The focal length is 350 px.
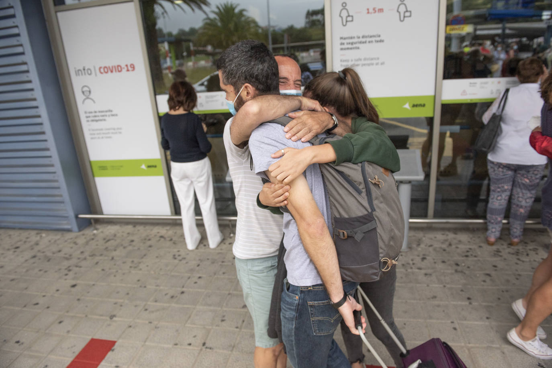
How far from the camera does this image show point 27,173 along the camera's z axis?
4.86 metres

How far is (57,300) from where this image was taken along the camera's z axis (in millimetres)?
3406

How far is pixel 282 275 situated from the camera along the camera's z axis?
159 cm

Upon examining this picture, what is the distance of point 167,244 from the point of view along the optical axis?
4445mm

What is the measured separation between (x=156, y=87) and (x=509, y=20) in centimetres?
407

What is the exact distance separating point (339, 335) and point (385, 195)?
178 centimetres

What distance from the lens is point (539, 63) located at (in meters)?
3.31

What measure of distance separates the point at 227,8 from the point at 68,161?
9.62ft

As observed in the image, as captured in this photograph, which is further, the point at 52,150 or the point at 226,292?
the point at 52,150

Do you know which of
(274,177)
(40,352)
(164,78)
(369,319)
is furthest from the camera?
(164,78)

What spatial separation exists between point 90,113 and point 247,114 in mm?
4211

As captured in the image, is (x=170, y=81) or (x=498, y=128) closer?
(x=498, y=128)

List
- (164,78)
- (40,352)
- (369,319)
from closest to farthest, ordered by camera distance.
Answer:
(369,319)
(40,352)
(164,78)

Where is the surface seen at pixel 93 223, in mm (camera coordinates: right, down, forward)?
(-2622, 571, 5023)

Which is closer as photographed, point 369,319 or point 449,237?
point 369,319

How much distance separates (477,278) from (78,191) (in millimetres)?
5022

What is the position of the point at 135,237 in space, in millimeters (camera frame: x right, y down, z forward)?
(-1883, 718, 4703)

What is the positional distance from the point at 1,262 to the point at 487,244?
5688mm

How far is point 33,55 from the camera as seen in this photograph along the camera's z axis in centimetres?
427

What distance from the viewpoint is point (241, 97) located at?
1.47 meters

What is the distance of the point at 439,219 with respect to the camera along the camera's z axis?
4.07 m

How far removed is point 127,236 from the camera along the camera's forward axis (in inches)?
187

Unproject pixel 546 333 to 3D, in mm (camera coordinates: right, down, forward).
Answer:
(1969, 1086, 2541)
